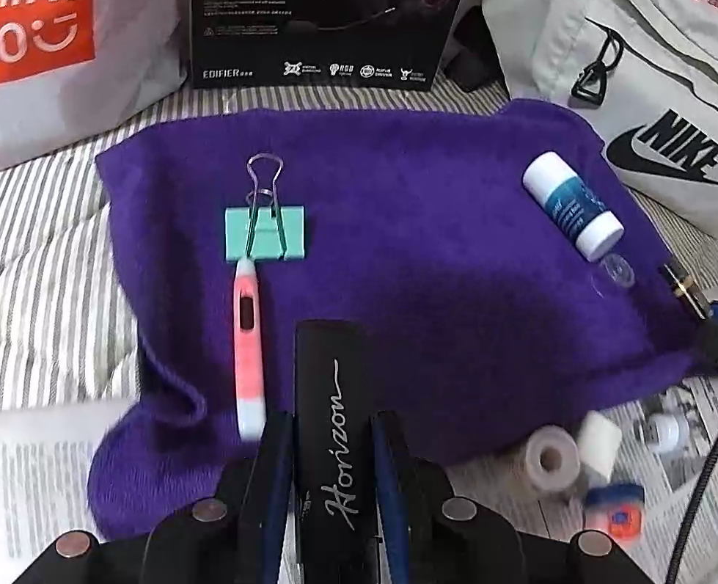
Input: Please tell me the depth of the white charger plug at (x=599, y=442) as seen from the camera. [m] Format: JSON
Output: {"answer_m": 0.186}
Input: Would you say pixel (x=643, y=238) lies more than 0.44 m from where the camera is? Format: JSON
Output: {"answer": false}
Input: Quick one: depth of the Nike bag at (x=654, y=94)? [m] Format: JSON
Output: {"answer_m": 0.290}
Input: i need the depth for the tape roll at (x=551, y=461)
[m] Format: JSON
Output: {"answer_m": 0.177}
Input: Which one is closer to the lens, the small white cap at (x=665, y=431) or the white-and-blue bottle at (x=573, y=215), in this image? Format: JSON
Output: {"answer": "small white cap"}
Input: What distance is the blue-lidded jar at (x=617, y=512) from the camera at? [m] Format: JSON
Output: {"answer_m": 0.173}
